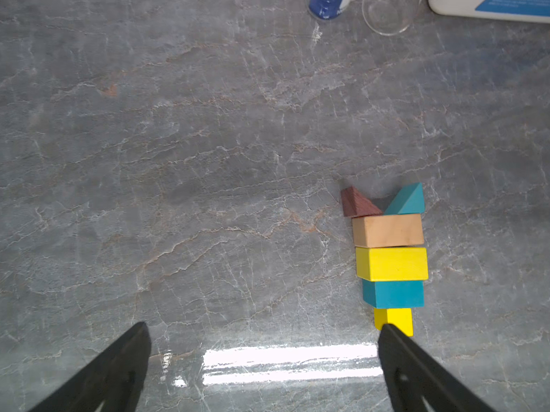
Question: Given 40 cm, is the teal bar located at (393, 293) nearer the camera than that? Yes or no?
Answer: yes

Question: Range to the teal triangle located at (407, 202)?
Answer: 24.4 cm

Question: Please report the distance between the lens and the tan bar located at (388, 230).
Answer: 23.8 cm

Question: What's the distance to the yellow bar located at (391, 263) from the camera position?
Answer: 23.5 cm

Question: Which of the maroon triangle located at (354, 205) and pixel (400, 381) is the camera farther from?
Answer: the maroon triangle located at (354, 205)

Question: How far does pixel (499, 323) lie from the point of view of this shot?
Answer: 27.8 cm

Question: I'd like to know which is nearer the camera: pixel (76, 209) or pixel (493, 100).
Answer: pixel (76, 209)

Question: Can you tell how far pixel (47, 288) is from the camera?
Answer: 21.4 cm

